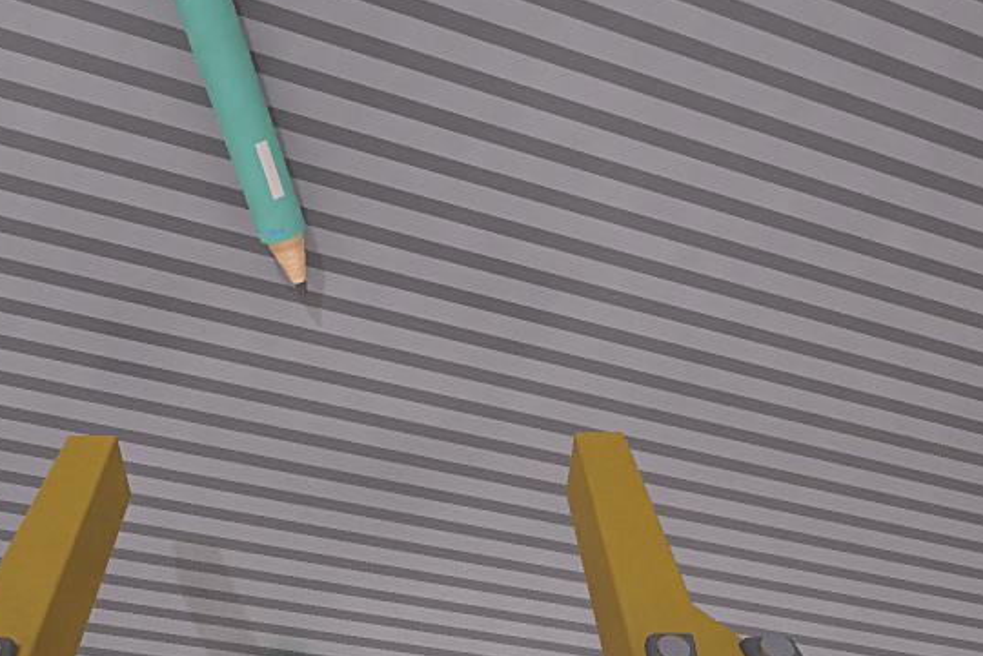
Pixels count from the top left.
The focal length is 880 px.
Q: How far must the jaws travel forward to reach the level of the surface at [228, 332] (centimetres)?
A: 2.8
Q: Estimate the left/right move needed to align the gripper with the surface at [228, 332]. (Unit: centimetres) Count left as positive.
A: 2.6
Q: Does reaching the surface at [128, 361] mean moving the hand left or right?
A: left
